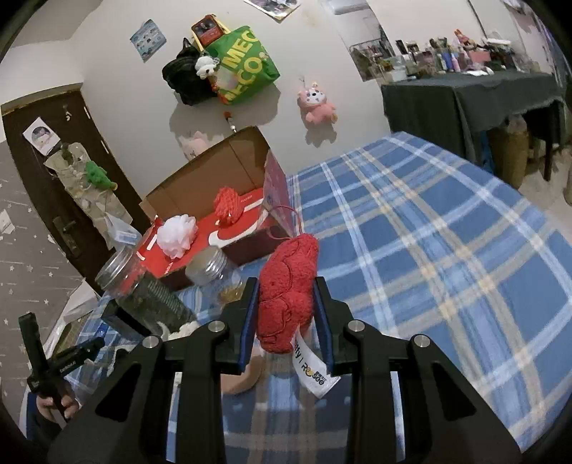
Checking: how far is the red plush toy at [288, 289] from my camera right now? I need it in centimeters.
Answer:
The red plush toy at [288, 289] sits about 11.4 centimeters away.
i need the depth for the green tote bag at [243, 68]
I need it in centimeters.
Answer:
I'd say 85.4 centimeters.
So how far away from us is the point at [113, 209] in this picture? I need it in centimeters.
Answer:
Around 113.3 centimeters.
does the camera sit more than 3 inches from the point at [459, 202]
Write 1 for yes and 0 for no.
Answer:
1
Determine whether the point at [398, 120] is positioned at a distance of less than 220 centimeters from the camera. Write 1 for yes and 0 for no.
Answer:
1
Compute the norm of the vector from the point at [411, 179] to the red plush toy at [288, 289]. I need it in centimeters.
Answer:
Close to 23.9 centimeters.
